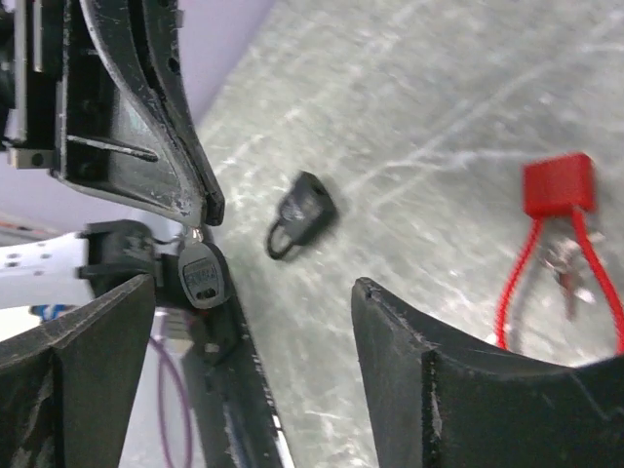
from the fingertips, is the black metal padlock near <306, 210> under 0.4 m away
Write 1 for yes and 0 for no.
1
